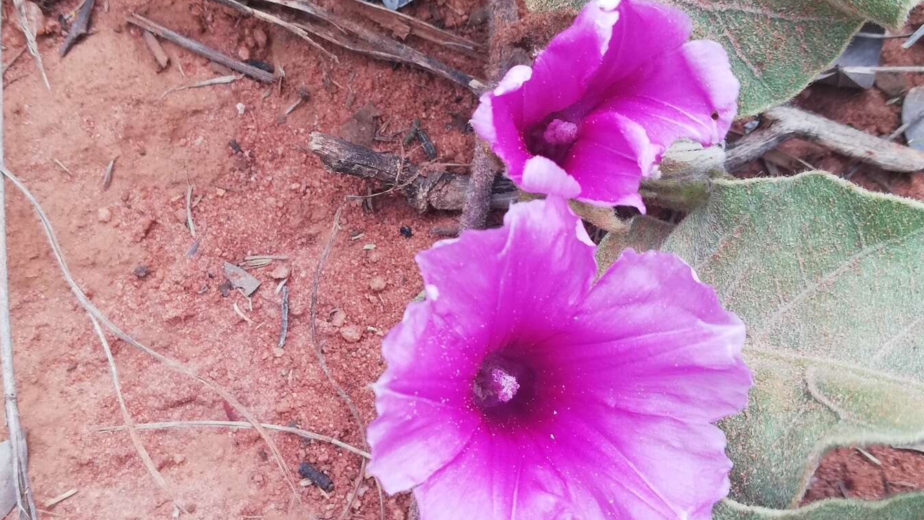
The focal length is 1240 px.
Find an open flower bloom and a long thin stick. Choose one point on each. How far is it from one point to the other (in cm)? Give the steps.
Open flower bloom: at (555, 401), depth ≈ 23.3 cm
Long thin stick: at (5, 319), depth ≈ 27.2 cm
Gap across the image ≈ 11.7 cm
Depth gap = 27.2 - 23.3 = 3.9 cm
Distance = √(gap across the image² + depth gap²) = √(11.7² + 3.9²) = 12.3 cm
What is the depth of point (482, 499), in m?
0.214
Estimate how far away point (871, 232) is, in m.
0.244
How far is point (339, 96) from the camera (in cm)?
29.2
